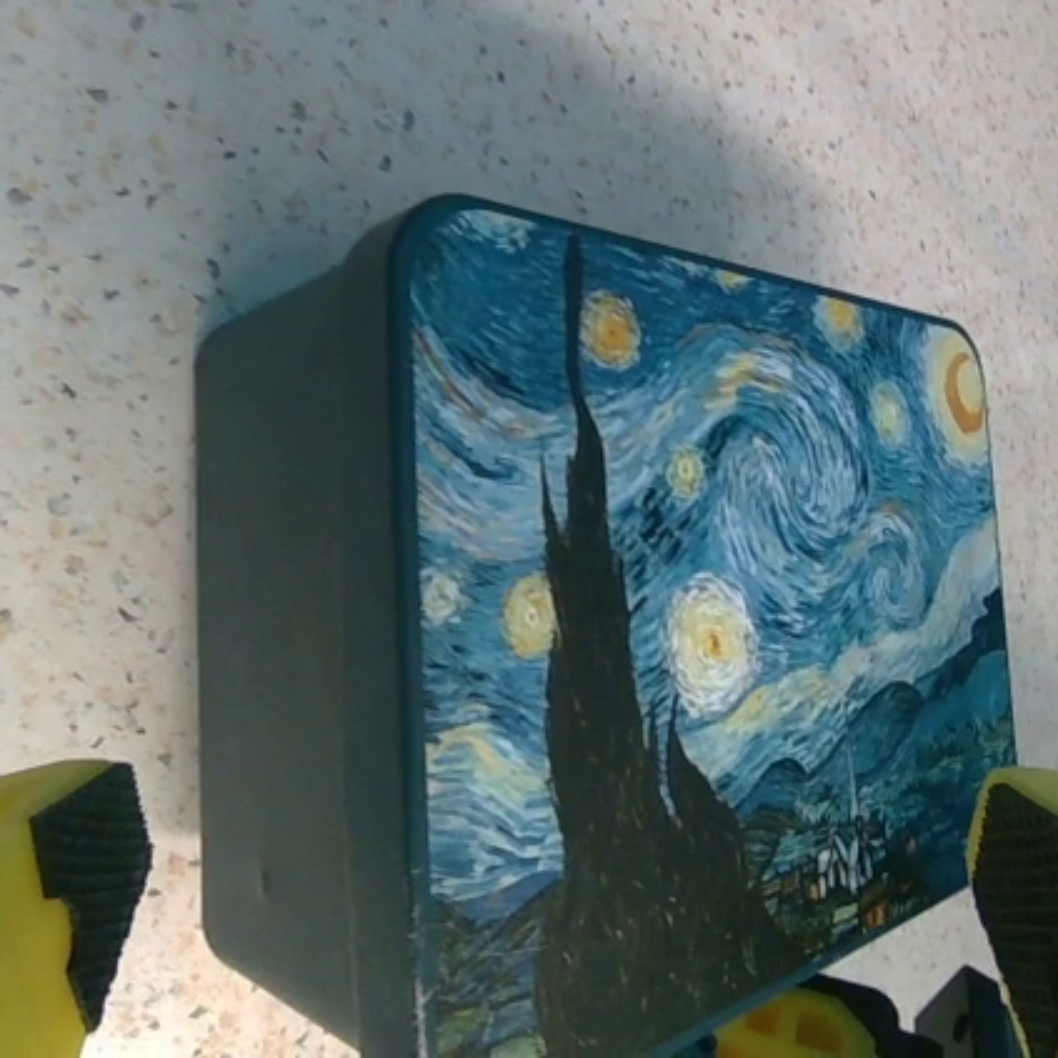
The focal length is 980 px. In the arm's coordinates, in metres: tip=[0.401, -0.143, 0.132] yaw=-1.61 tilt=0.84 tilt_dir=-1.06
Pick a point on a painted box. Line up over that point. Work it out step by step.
Painted box: pixel (689, 609)
Where the gripper would land: (110, 605)
Error right in the picture ≈ 0.070 m
Error up in the picture ≈ 0.003 m
Picture right, in the arm's axes = (cos(yaw), sin(yaw)) = (cos(-1.61), sin(-1.61)) = (-0.039, -0.999)
Picture up, in the arm's axes = (-sin(yaw), cos(yaw)) = (0.999, -0.039)
Move = error right × picture right + error up × picture up = 0.070 × (-0.039, -0.999) + 0.003 × (0.999, -0.039) = (0.000, -0.070) m
Goal = tip + move = (0.401, -0.143) + (0.000, -0.070) = (0.401, -0.213) m
Length of the move = √(0.000² + (-0.070)²) = 0.070 m
Lined up to begin with (within 0.02 m)? 0.070 ≥ 0.02, so no
